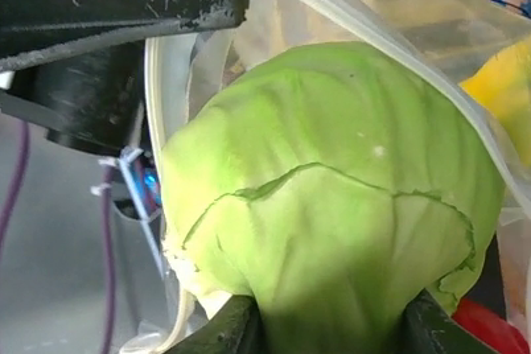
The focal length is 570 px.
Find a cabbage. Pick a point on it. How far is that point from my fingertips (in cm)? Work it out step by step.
Where the fingertips would meet: at (332, 290), depth ≈ 14.9 cm
Cabbage: at (332, 180), depth ≈ 10.9 cm
Forward = object depth − fingertip depth = 10.9 − 14.9 = -4.0 cm
Right of the fingertips ≈ 0.0 cm
Down from the fingertips ≈ -2.6 cm
Distance = √(forward² + right² + down²) = √((-4.0)² + 0.0² + (-2.6)²) = 4.8 cm
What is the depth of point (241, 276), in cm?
11.7
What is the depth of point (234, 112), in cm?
11.8
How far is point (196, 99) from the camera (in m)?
0.169
